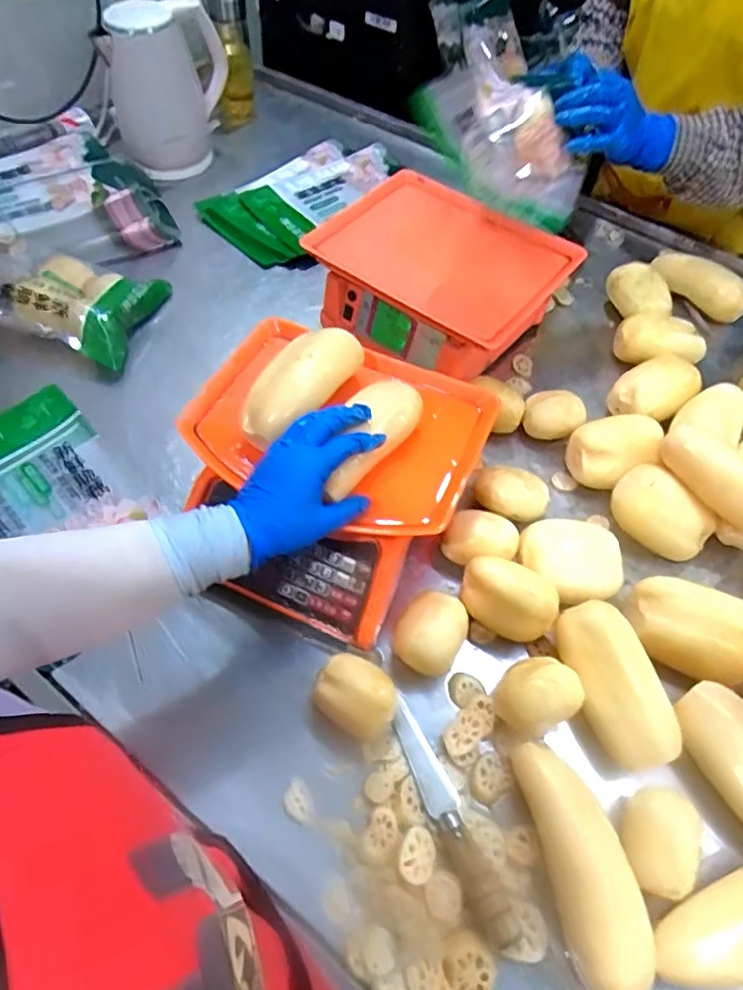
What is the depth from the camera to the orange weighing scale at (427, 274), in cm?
81.2
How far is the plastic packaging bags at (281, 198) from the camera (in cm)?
102.5
